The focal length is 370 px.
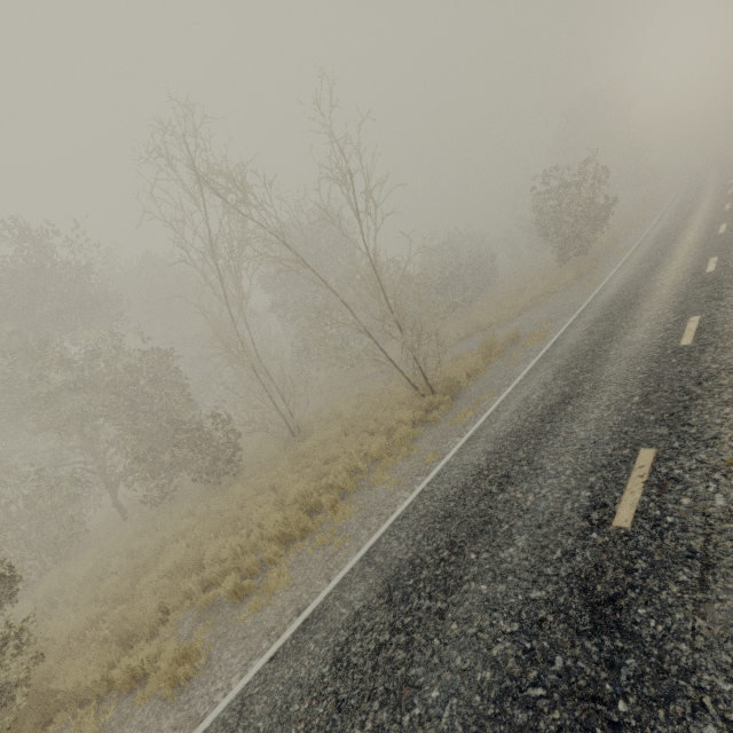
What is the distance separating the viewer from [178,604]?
26.0ft

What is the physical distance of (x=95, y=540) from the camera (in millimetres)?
17234

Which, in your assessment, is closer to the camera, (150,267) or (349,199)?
(349,199)

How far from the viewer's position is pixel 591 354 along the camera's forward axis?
8898 millimetres

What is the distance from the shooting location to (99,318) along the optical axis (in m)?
17.5

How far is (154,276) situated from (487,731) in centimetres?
3188

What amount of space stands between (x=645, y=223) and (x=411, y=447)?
27.7 metres

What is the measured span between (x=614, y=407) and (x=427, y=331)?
535cm

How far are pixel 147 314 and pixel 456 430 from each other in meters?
26.2

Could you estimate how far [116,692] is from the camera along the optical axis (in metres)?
6.16

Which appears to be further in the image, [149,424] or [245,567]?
[149,424]

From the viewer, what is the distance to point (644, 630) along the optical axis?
307 cm

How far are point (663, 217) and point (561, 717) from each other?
29.8 meters

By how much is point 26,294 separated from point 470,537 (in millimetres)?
19975

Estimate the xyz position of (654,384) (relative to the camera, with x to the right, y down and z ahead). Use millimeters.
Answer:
(4989, 307, 6348)

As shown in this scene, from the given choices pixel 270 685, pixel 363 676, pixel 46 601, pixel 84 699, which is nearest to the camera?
pixel 363 676

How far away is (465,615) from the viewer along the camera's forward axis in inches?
158

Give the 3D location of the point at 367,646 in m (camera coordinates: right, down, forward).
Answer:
(0.01, 3.29, 4.30)

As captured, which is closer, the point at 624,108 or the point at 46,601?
the point at 46,601

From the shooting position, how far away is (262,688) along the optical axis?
4539 millimetres

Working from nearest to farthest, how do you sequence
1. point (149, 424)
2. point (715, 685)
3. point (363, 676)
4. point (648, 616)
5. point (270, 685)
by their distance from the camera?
point (715, 685), point (648, 616), point (363, 676), point (270, 685), point (149, 424)
